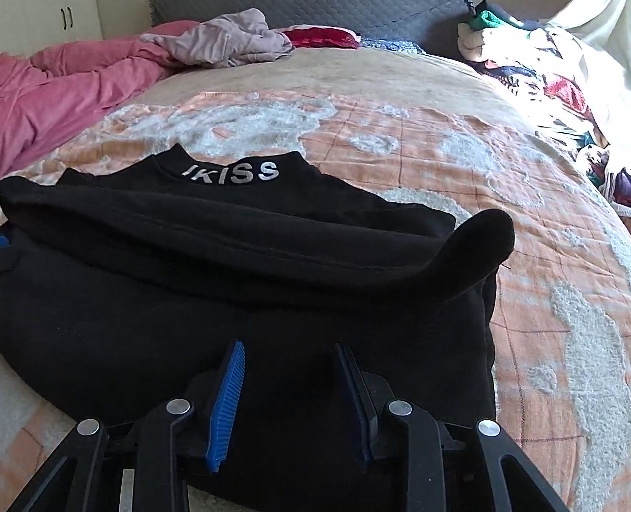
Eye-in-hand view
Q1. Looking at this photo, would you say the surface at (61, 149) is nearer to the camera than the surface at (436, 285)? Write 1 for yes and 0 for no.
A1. 0

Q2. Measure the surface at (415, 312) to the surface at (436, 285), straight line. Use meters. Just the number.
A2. 0.020

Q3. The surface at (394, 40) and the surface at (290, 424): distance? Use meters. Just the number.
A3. 1.968

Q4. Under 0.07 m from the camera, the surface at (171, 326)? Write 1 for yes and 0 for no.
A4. 0

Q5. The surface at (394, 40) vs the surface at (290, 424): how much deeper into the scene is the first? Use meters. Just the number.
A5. 1.343

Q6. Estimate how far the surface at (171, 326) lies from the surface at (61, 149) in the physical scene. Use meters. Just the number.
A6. 0.522

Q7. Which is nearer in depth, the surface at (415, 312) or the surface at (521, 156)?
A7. surface at (415, 312)

